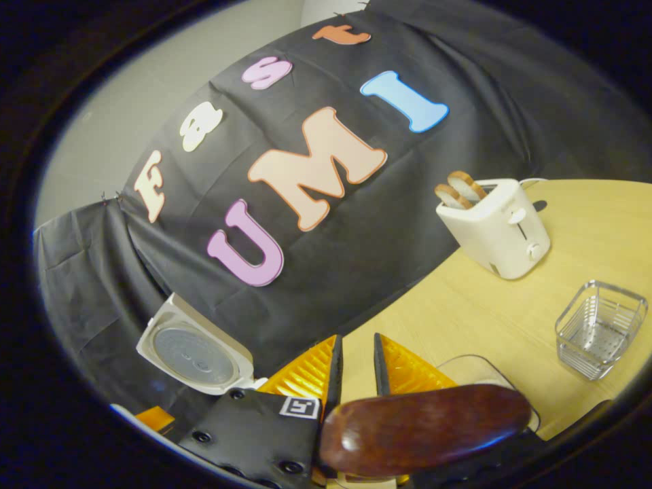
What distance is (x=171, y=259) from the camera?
2.455 ft

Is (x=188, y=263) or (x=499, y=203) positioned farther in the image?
(x=188, y=263)

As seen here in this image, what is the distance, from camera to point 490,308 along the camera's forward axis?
1.002 ft

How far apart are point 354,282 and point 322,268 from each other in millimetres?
113

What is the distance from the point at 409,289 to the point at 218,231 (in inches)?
27.40

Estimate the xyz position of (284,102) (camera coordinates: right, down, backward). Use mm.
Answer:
(-168, -564, -608)

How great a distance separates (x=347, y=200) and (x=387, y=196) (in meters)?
0.119

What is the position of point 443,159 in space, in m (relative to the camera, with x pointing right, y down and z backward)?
(0.340, -0.294, -0.538)

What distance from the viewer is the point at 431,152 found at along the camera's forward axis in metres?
0.545

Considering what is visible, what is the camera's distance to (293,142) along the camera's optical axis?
623 millimetres

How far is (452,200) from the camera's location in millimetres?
367

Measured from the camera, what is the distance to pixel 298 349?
0.735 m

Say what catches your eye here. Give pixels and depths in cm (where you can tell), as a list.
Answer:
- clear wire-mesh chopstick holder [600,328]
- pale wooden table [604,224]
- cream toaster [496,228]: 26.3 cm
- dark glossy wooden spoon [425,428]

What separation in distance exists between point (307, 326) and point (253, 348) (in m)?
0.271

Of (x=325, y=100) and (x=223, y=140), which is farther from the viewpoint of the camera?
(x=223, y=140)

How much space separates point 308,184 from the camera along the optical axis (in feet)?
2.091

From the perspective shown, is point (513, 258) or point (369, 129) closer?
point (513, 258)

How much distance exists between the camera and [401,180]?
1.929 feet
